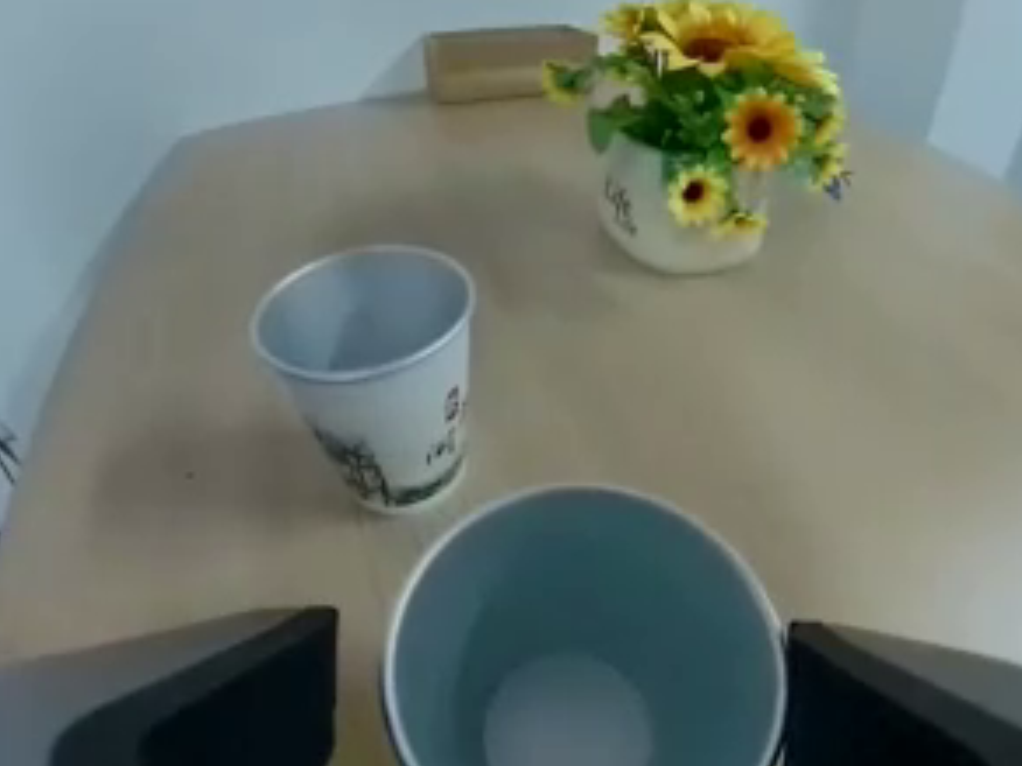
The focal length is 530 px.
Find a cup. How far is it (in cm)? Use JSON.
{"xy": [369, 334], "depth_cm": 20.1}
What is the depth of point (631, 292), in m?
0.33
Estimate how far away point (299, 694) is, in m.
0.07
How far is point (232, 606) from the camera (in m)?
0.17
